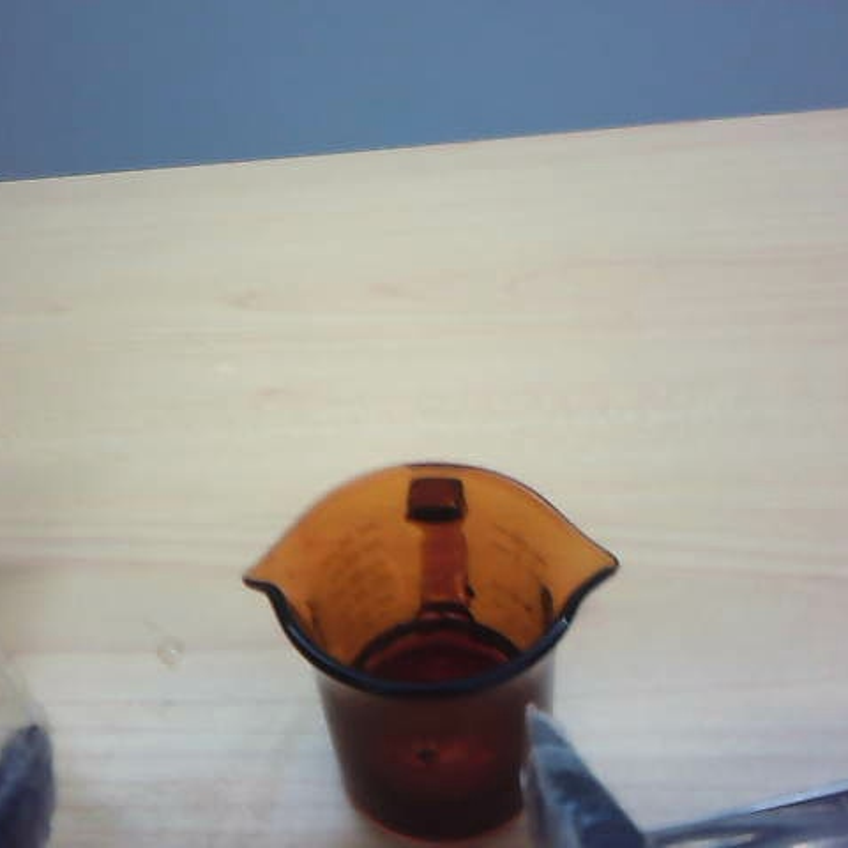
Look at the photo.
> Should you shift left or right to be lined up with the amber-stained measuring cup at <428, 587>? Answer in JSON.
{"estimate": "right"}
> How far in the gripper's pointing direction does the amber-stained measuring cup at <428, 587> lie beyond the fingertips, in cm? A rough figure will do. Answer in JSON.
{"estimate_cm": 8}
